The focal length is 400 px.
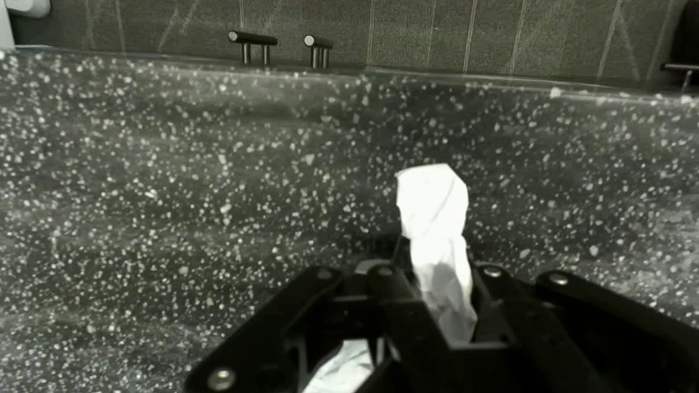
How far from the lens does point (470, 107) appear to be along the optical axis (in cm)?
15.2

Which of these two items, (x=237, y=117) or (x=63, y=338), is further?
(x=63, y=338)

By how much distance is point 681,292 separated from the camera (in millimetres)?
168

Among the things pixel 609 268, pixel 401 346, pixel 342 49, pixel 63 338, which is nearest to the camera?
pixel 401 346

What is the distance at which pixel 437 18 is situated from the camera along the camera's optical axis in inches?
36.51

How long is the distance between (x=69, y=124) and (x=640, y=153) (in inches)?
9.02

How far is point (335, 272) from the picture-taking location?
0.12 m

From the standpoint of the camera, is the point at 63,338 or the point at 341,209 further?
the point at 63,338

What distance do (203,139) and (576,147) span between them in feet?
0.48

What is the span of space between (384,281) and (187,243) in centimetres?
10.5

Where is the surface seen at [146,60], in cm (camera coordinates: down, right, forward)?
(-5.5, -8.1, 15.9)

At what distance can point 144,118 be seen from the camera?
165 mm

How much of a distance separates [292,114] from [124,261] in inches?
4.30

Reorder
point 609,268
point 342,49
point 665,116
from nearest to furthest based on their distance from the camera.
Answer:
point 665,116
point 609,268
point 342,49

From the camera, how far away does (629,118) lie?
14.7 centimetres

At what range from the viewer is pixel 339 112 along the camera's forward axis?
0.514ft

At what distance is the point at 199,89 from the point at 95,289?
0.378 ft

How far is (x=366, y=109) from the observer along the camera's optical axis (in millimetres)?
155

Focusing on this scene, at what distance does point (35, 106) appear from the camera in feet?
0.55

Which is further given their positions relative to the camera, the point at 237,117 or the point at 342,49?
the point at 342,49

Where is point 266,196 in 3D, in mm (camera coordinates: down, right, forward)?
(-1, -36, 171)

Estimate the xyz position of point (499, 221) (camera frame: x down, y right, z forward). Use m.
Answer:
(0.009, 0.061, 0.165)
